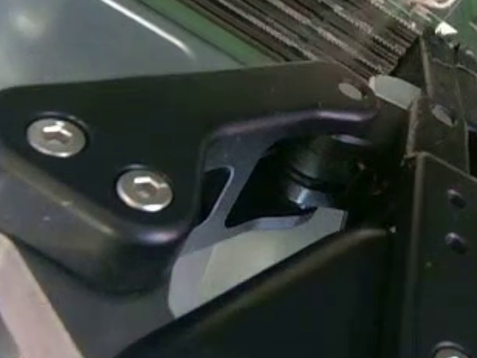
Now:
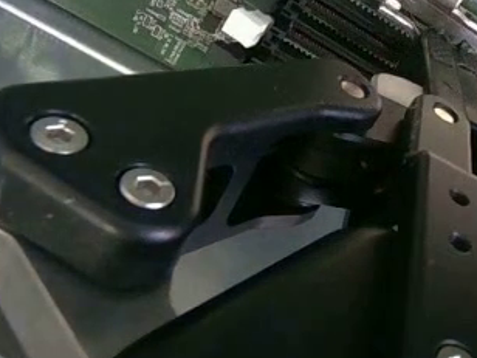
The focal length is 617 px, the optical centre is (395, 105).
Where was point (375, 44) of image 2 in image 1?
out of view
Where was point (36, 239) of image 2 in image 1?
on the gripper
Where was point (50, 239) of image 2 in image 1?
on the gripper
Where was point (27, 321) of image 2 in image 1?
on the gripper
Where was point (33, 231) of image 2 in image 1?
on the gripper
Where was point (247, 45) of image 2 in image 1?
out of view
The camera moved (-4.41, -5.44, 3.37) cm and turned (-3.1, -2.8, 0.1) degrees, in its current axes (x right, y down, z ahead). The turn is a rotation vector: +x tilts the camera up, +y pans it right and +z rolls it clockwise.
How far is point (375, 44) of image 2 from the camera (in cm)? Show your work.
In image 1: out of view, so can't triangulate
Estimated depth ≈ 15.7 cm
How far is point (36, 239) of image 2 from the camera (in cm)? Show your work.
In image 1: it moves with the camera, so can't triangulate
Estimated depth ≈ 6.8 cm
